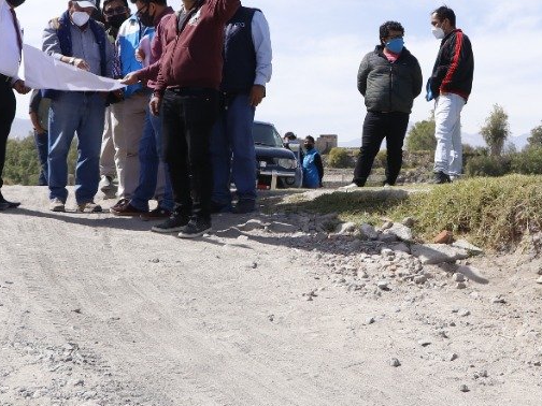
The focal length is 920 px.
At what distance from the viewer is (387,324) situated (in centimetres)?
595

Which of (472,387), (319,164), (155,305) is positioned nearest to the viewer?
(472,387)

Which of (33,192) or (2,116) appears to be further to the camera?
(33,192)

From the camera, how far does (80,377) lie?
486cm

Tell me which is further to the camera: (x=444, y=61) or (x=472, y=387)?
(x=444, y=61)

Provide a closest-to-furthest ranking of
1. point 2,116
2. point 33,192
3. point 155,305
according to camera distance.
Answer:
point 155,305 < point 2,116 < point 33,192

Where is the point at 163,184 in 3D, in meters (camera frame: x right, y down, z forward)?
(-1.12, -0.21, 9.88)

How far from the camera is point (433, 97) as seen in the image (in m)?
10.7

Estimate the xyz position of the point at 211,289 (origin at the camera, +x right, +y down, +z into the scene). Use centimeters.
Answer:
(-42, 62, 675)

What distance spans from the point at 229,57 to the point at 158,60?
71 centimetres

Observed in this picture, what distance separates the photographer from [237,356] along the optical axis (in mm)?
5387

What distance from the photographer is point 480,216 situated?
25.5ft

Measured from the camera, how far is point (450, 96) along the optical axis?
1054cm

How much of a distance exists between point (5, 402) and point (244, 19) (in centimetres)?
563

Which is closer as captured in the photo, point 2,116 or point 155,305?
point 155,305

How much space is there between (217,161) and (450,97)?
290 cm

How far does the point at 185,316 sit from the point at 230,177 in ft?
13.5

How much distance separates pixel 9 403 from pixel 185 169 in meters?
4.31

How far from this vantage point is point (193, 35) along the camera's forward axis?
26.6ft

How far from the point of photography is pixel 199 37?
8.13 m

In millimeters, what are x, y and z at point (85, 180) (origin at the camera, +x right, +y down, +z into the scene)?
(-1939, -241, 9925)

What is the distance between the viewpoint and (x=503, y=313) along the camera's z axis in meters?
6.23

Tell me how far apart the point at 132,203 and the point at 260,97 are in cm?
173
